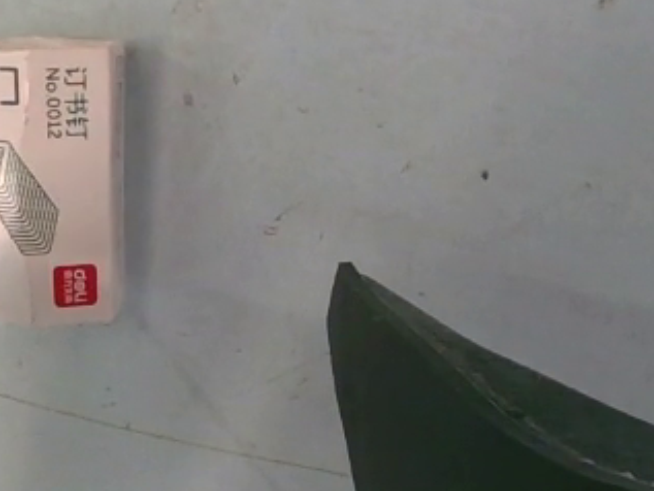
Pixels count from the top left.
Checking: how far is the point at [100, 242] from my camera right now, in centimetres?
around 16.6cm

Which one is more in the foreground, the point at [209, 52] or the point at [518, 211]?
the point at [209, 52]

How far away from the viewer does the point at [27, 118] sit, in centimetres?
around 15.4cm

